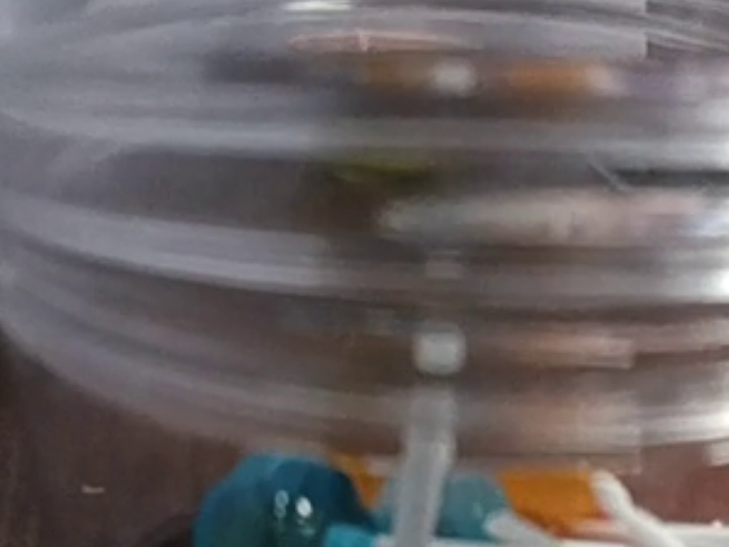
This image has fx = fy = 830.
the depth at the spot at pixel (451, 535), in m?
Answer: Around 0.055 meters.
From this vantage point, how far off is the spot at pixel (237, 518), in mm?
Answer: 57 millimeters.
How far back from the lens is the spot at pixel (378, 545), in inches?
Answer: About 2.2 inches.
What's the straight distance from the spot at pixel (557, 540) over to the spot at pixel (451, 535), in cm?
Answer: Straight line: 0.8 centimeters.
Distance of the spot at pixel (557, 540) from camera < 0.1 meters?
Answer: Yes.
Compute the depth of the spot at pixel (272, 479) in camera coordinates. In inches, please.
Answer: That's 2.2 inches.
